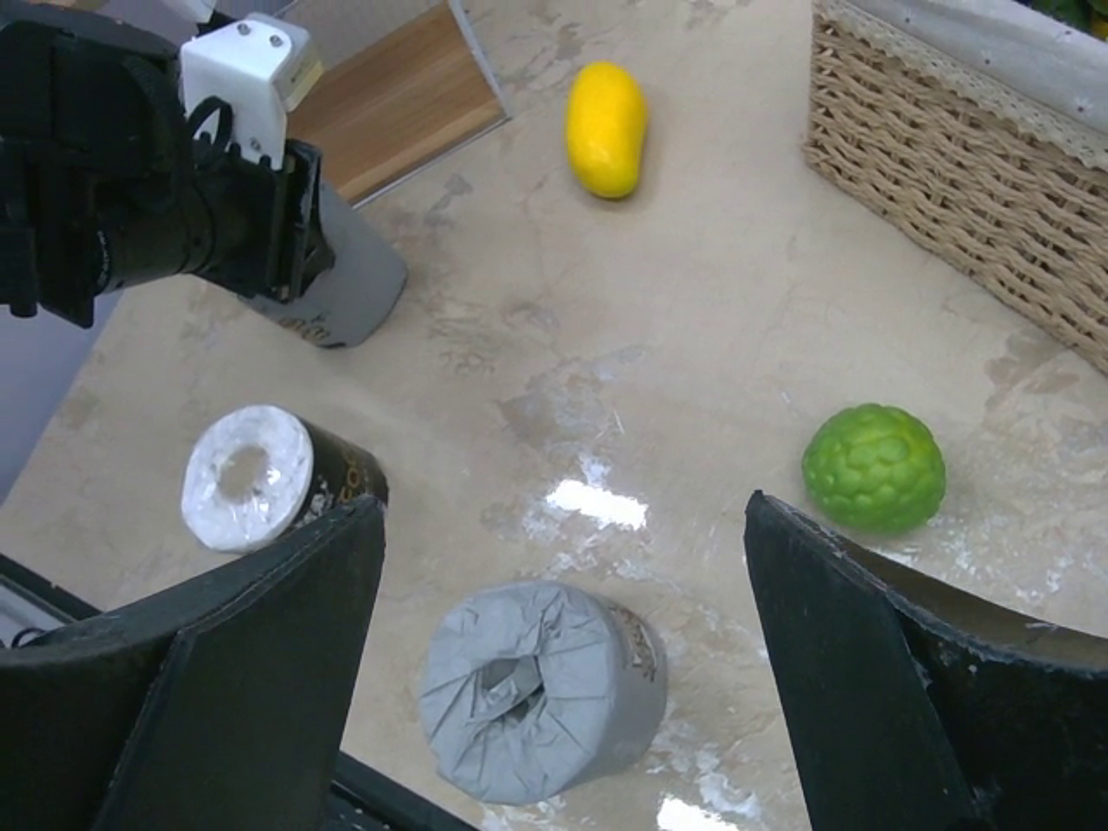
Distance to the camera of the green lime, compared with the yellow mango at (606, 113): closer.
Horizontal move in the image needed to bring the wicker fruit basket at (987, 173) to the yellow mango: left.
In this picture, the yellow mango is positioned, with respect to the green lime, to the left.
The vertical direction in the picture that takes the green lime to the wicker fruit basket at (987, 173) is up.
